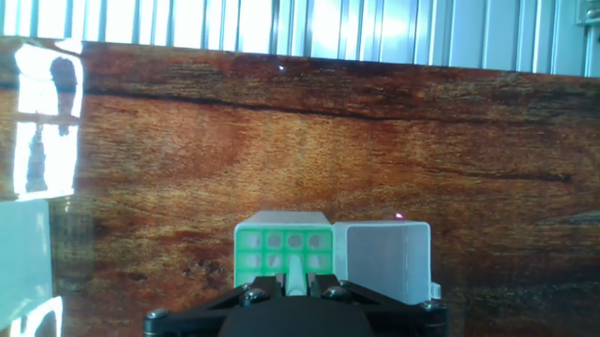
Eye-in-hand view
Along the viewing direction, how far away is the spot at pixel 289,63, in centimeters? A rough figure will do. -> About 49 centimeters
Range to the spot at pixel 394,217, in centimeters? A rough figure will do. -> About 49 centimeters
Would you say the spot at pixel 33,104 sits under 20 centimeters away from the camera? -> No
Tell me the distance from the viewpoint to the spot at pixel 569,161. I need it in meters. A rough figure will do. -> About 0.49 meters
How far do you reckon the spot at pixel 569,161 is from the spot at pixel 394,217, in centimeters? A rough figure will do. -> About 21 centimeters
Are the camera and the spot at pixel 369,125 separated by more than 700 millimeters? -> No
